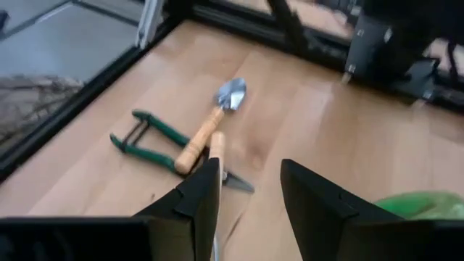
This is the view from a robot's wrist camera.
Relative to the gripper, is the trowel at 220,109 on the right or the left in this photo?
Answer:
left
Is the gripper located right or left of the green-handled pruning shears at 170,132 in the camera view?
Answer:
right
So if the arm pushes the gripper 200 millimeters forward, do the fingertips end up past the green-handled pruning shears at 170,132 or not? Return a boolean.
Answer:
true
